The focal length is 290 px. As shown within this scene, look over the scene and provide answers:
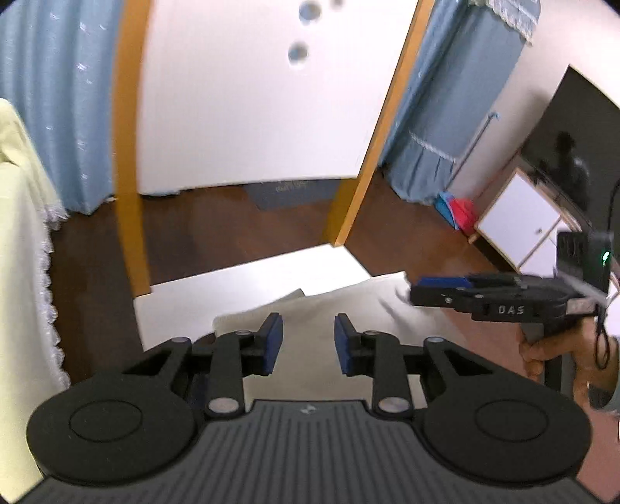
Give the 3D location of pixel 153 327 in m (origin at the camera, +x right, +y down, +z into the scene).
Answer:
(-0.193, 0.087, 0.307)

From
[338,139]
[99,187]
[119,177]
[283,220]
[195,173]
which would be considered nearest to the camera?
[119,177]

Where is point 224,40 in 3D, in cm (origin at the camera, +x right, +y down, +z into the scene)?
(-7.9, -19.8, 20.1)

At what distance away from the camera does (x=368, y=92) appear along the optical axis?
0.33 metres

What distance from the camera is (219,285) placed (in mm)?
394

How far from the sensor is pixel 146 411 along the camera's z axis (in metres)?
0.05

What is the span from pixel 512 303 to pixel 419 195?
175.7 cm

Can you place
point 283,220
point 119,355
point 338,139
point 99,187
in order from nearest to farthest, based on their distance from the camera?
1. point 338,139
2. point 119,355
3. point 99,187
4. point 283,220

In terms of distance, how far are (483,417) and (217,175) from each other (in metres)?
0.33

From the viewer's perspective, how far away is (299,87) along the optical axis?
0.28m

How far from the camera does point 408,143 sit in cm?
164.6

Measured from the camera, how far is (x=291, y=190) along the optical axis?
132.8 centimetres

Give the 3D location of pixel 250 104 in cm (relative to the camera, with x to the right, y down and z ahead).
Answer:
(-6.5, -16.1, 27.1)

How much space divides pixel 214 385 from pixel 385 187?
1.84m

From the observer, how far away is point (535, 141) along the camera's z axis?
49.78 inches

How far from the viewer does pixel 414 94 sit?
149.1 centimetres

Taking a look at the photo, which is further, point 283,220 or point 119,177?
point 283,220

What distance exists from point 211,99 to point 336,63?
0.15m

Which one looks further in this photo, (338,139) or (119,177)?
(338,139)

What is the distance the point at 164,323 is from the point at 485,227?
6.070 feet

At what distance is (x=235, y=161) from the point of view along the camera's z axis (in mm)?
316

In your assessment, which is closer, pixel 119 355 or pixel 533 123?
pixel 119 355

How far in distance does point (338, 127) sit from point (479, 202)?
1.81 metres
